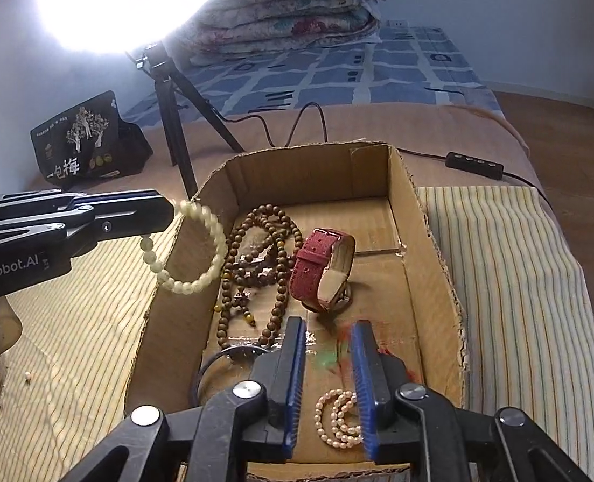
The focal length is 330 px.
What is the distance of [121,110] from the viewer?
903 millimetres

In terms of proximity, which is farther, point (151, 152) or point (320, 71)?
point (320, 71)

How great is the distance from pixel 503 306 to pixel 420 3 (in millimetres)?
1508

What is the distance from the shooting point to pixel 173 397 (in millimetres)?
187

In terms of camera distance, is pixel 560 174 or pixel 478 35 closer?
pixel 560 174

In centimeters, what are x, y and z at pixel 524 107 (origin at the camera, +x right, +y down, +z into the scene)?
(102.4, -61.6, 115.7)

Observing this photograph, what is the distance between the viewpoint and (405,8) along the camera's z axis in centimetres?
117.4

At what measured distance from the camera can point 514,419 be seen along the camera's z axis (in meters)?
0.057

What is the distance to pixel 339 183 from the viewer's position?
0.320 meters

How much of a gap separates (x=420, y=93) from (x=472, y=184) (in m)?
0.325

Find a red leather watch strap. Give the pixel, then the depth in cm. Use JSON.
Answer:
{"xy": [323, 268], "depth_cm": 20.7}

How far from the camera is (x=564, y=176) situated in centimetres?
79.6

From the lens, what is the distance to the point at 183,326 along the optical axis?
22.2 cm

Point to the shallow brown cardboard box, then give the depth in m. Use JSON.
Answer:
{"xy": [428, 243], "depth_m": 0.202}

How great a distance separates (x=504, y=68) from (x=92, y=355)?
1805mm

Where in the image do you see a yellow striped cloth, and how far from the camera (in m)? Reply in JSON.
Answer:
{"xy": [509, 276], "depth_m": 0.228}

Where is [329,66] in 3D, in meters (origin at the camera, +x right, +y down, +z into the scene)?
(0.079, -0.463, 0.791)

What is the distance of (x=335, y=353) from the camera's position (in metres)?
0.215

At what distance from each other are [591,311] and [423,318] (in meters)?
0.163

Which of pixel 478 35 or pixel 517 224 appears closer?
pixel 517 224
